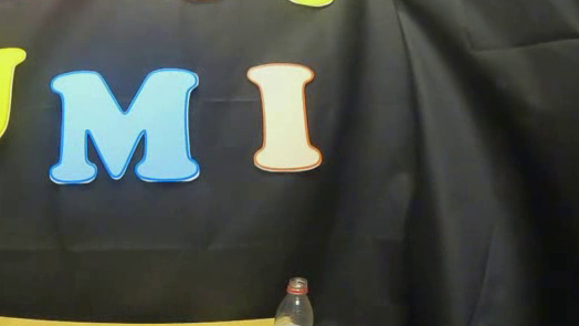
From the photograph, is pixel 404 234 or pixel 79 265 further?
pixel 404 234

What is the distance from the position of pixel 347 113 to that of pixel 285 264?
1.515 feet

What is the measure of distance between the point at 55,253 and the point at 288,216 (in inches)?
22.24

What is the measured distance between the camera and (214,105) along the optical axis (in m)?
0.815

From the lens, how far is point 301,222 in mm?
861

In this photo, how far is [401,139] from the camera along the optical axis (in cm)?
88.1

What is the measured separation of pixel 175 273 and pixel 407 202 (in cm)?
58.7

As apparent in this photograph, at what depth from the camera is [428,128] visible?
81.6cm

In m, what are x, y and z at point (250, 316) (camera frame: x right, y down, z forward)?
(-0.080, 0.426, 0.802)

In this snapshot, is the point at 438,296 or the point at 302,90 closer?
the point at 438,296

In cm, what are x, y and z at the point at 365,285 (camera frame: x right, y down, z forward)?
(20.2, 32.6, 82.1)

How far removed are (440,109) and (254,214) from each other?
1.780 feet

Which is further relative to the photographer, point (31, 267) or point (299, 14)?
point (299, 14)

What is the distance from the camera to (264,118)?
33.44 inches

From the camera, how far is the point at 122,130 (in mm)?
734

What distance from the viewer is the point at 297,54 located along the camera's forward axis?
2.967ft

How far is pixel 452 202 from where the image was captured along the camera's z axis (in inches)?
28.43

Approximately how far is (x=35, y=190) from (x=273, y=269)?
60.7 cm

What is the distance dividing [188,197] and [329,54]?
570 mm

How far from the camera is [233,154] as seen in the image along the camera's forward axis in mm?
819

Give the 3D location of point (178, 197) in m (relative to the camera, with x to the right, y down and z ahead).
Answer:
(-0.248, 0.086, 0.766)
